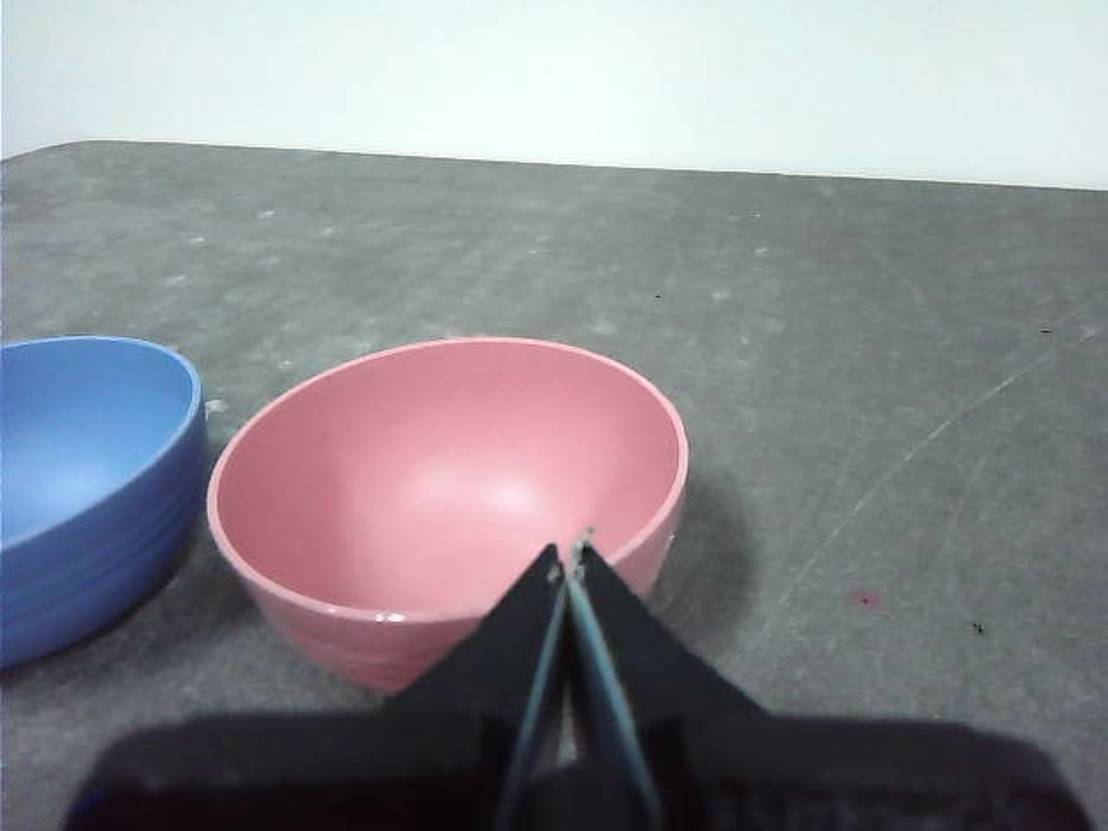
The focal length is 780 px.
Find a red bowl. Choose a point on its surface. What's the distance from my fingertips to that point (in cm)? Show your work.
Where the fingertips would meet: pixel (567, 563), depth ≈ 13.4 cm
Red bowl: pixel (440, 492), depth ≈ 31.9 cm
Forward = object depth − fingertip depth = 31.9 − 13.4 = 18.5 cm
Right of the fingertips ≈ -5.2 cm
Down from the fingertips ≈ 0.7 cm
Straight-line distance = √(forward² + right² + down²) = √(18.5² + (-5.2)² + 0.7²) = 19.2 cm
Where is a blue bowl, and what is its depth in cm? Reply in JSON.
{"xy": [87, 478], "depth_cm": 33.4}
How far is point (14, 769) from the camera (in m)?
0.241
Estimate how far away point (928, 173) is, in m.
0.712
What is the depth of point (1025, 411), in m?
0.387
